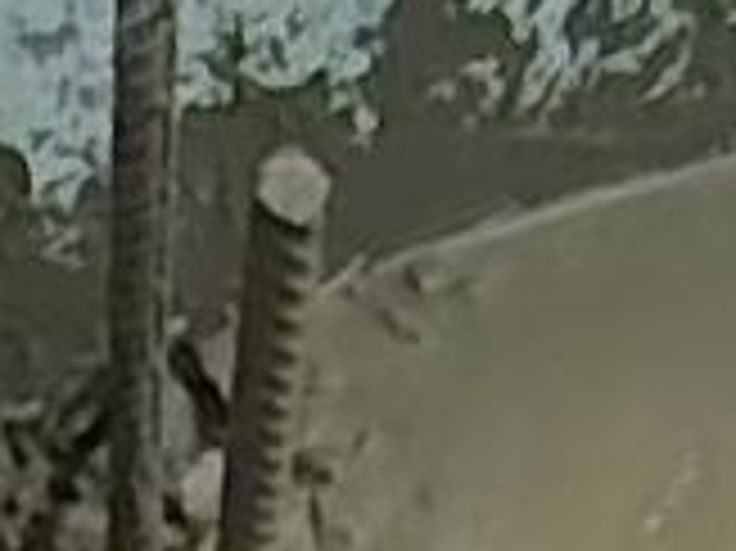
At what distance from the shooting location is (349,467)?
2.262 feet

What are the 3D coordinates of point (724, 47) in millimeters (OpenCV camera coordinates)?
(98, -63, 723)

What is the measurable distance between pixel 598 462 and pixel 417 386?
0.177 ft

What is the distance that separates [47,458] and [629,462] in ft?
0.529

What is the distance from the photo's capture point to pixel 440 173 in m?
0.722

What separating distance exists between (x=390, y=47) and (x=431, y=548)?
132 millimetres

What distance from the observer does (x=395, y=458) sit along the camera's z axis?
2.269 feet

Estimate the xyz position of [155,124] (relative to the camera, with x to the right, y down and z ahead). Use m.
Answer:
(-0.042, -0.030, 0.509)

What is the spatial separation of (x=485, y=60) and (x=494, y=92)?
0.014 meters

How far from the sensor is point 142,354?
57.3 cm

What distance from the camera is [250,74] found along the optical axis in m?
0.645

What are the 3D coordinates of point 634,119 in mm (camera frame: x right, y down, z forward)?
(75, -44, 734)

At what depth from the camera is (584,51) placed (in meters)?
0.699

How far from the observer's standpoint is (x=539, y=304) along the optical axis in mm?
732

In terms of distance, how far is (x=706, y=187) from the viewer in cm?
76.0

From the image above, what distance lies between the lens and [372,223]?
71.8 centimetres
